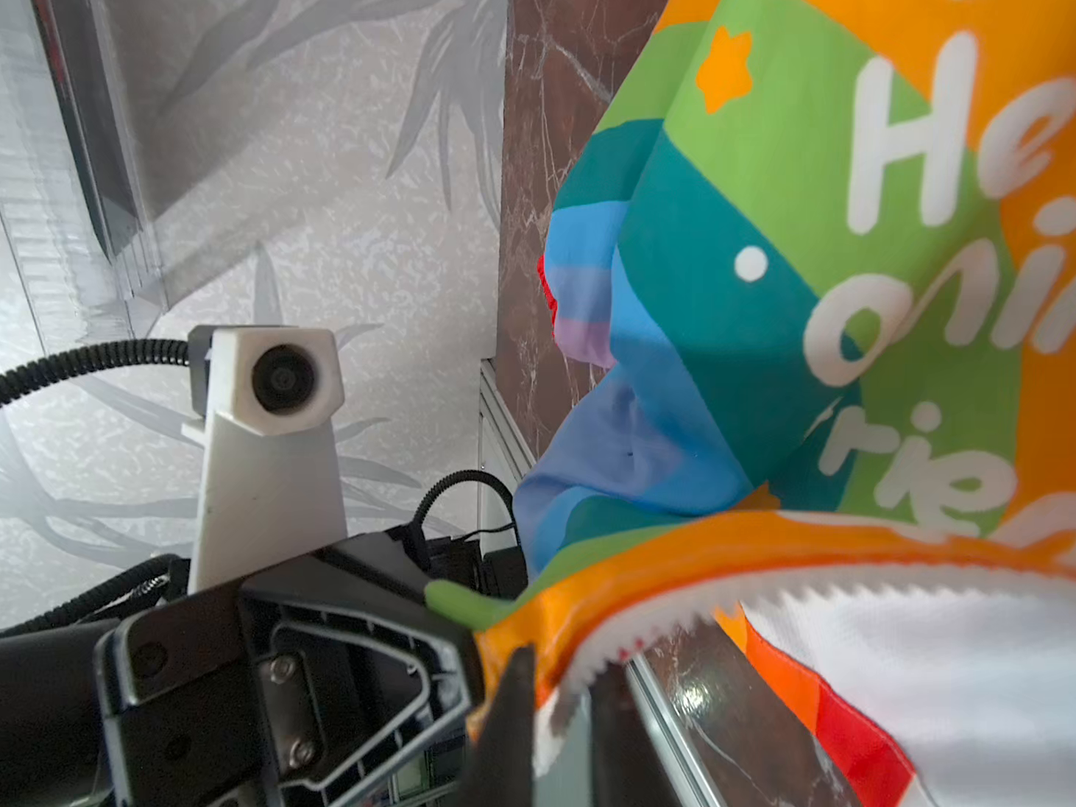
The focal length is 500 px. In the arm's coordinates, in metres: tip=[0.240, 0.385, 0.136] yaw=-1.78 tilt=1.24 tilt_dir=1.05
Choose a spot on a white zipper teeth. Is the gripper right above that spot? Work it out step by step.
White zipper teeth: pixel (670, 621)
Where the gripper would land: (961, 552)
Offset right in the image ≈ 0.013 m (measured parallel to the ground, though from here the point appears left of the landing spot)
Offset up in the image ≈ 0.013 m (measured parallel to the ground, though from here the point appears below the landing spot)
Image right, in the arm's axes = (cos(yaw), sin(yaw)) = (cos(-1.78), sin(-1.78)) = (-0.208, -0.978)
Image up, in the arm's axes = (-sin(yaw), cos(yaw)) = (0.978, -0.208)
Move = offset right · image right + offset up · image up = 0.013 · (-0.208, -0.978) + 0.013 · (0.978, -0.208) = (0.010, -0.015) m
Target = tip + move = (0.240, 0.385) + (0.010, -0.015) = (0.250, 0.370) m
Distance to move = √(0.010² + (-0.015)²) = 0.018 m
Lined up (within 0.02 m)? 0.018 < 0.02, so yes
